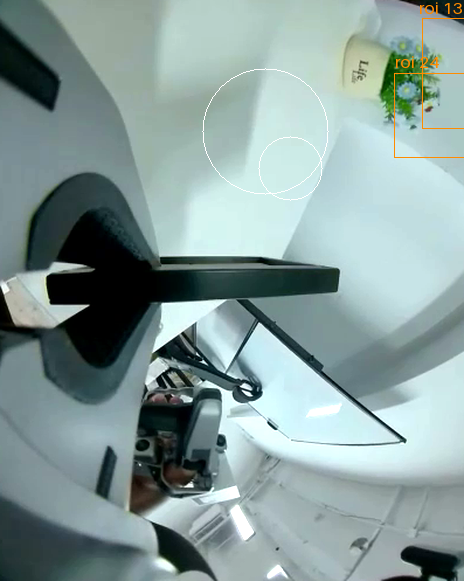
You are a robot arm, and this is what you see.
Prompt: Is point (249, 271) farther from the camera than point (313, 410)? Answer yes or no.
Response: no

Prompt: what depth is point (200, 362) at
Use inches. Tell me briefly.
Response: About 39.8 in.

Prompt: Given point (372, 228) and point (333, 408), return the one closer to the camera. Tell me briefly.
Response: Point (372, 228) is nearer the lens.

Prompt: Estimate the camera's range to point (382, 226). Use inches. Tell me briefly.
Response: Depth: 18.0 in.

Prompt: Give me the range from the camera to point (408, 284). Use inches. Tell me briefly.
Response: About 18.5 in from the camera.

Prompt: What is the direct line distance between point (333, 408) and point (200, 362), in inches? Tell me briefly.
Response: That's roughly 29.4 in.

